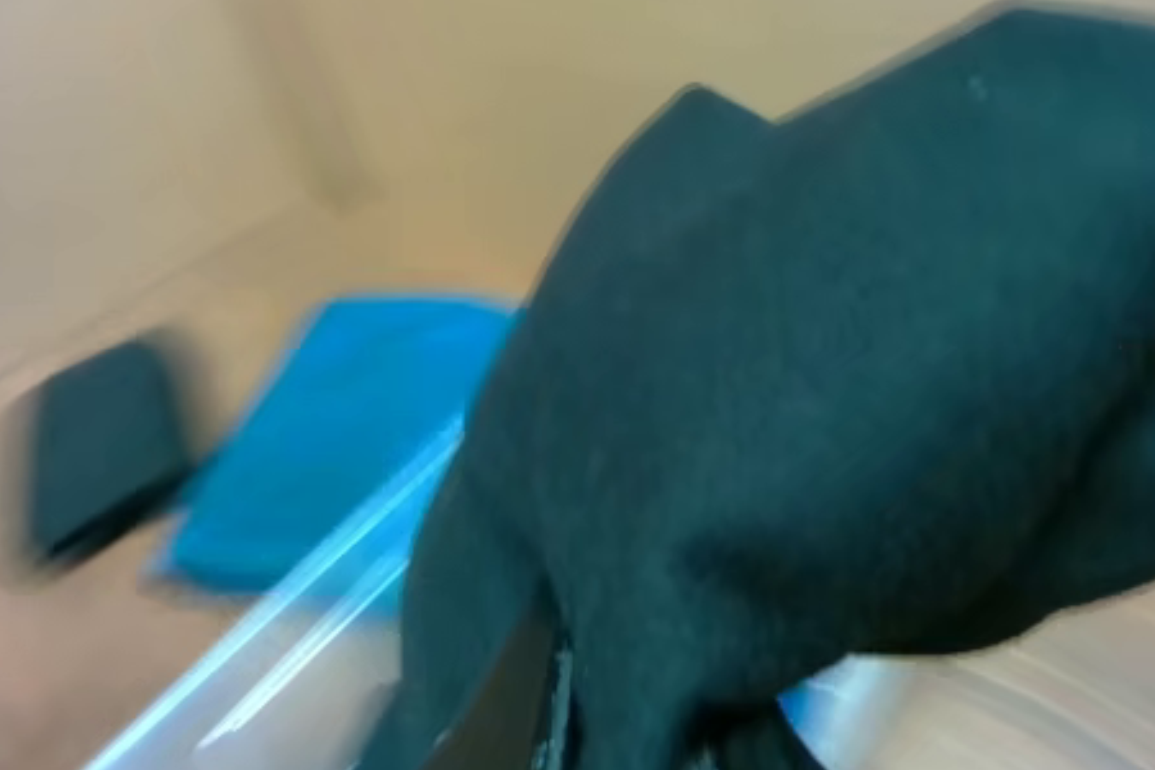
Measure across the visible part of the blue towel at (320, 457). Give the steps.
True span ≈ 29.1 cm
Endpoints: (223, 592), (435, 299)
Span in pixels = √((435 − 223)² + (592 − 299)²) = 362 px
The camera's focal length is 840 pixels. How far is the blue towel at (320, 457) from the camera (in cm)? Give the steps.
Distance = focal length × true span / span in pixels = 840 × 29.1 / 362 = 67.5 cm
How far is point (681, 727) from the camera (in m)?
0.059
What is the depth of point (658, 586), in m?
0.068
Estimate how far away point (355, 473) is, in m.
0.609
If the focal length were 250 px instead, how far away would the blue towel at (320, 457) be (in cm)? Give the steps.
Distance = focal length × true span / span in pixels = 250 × 29.1 / 362 = 20.1 cm
